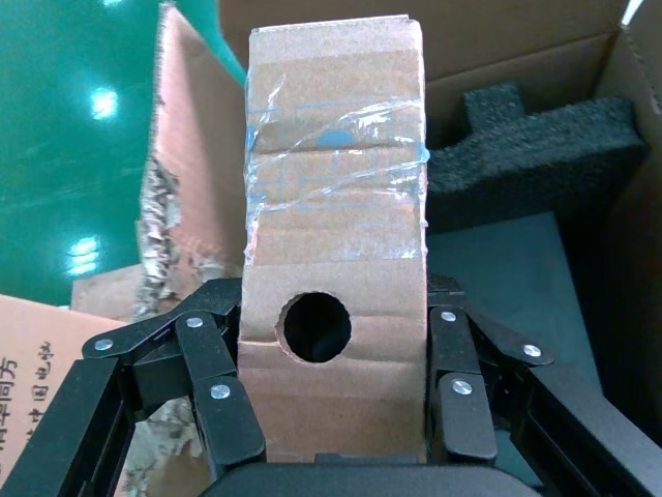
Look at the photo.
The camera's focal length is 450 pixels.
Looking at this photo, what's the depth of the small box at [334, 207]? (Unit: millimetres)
around 122 millimetres

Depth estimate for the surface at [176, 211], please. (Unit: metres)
around 0.23 metres

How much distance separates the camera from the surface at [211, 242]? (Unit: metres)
around 0.26 metres

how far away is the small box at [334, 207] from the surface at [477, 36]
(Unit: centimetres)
around 28 centimetres

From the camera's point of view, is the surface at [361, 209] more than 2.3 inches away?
yes

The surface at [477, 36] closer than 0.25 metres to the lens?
no

